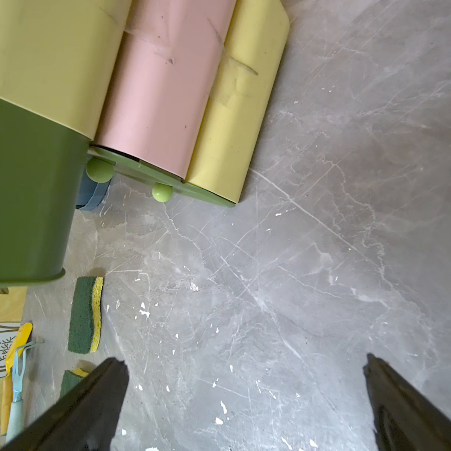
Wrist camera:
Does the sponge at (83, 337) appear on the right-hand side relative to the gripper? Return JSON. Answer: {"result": false}
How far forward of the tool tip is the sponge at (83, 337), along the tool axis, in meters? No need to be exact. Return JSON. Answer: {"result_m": 0.22}
